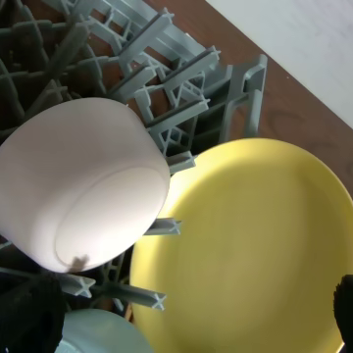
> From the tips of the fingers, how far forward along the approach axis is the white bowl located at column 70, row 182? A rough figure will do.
7 centimeters
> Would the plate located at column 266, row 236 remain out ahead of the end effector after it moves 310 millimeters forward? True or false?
false
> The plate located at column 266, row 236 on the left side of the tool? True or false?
false
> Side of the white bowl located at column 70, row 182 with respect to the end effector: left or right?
left
